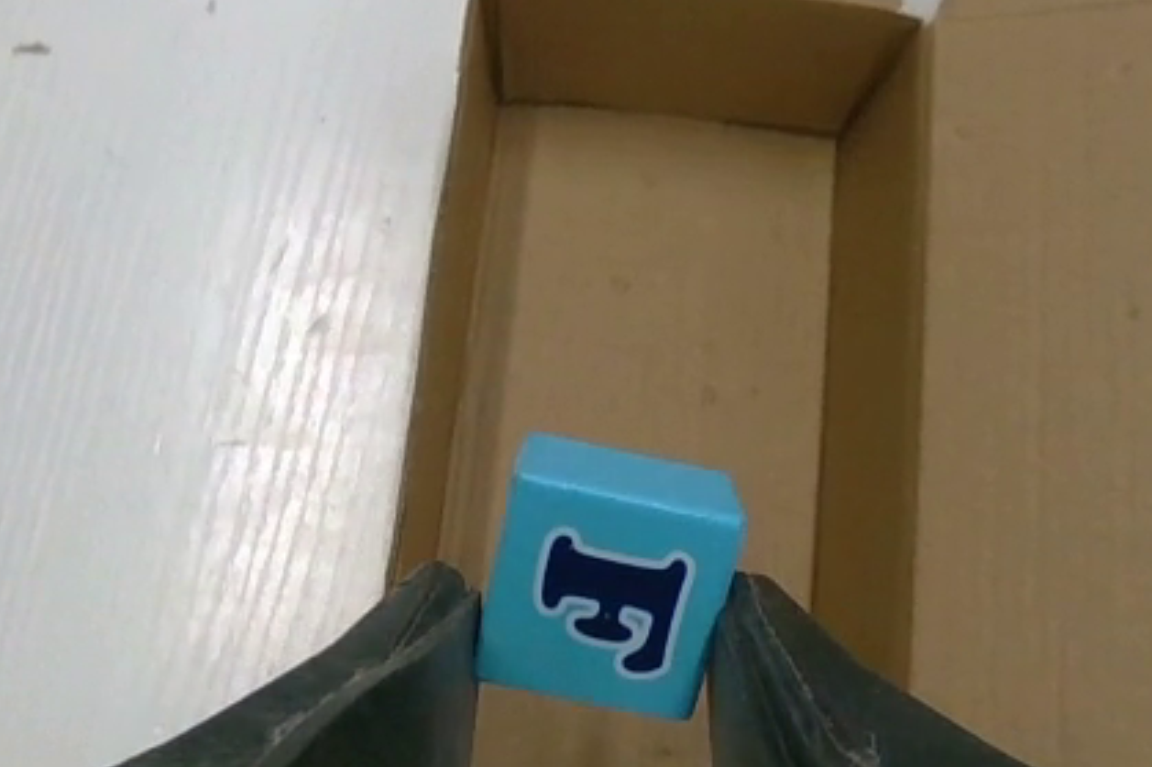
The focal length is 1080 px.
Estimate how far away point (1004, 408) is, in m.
0.201
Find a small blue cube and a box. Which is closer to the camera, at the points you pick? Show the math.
Small blue cube: pixel (619, 540), depth ~ 12.8 cm
Box: pixel (1065, 303), depth ~ 20.2 cm
Depths: 12.8 < 20.2
Closer: small blue cube
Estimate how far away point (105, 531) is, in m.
0.244
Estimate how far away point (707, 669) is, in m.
0.135
